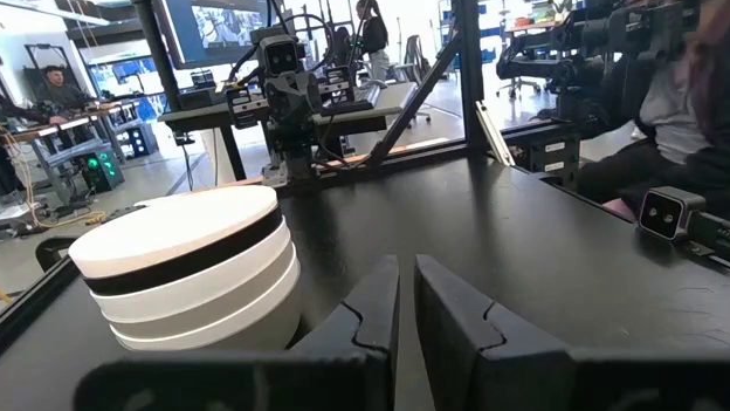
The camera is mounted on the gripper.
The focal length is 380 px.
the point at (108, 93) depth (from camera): 4.728 meters.
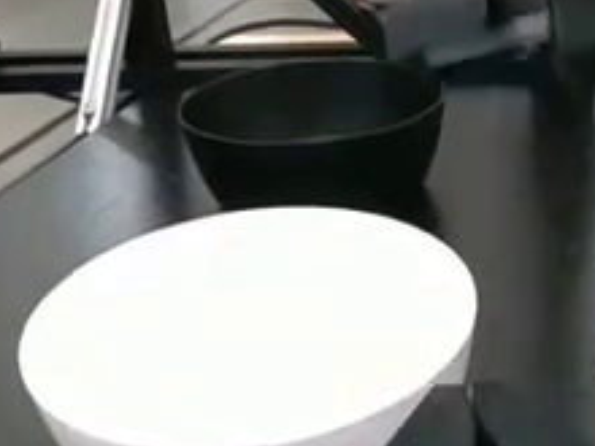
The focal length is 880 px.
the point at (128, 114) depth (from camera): 0.734 meters.
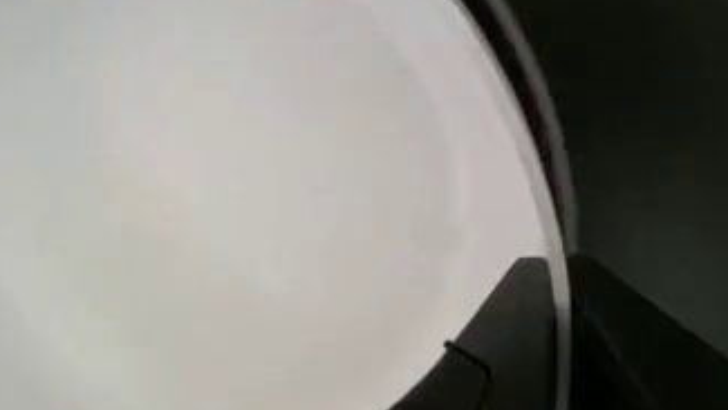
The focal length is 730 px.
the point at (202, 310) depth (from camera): 0.153 meters.
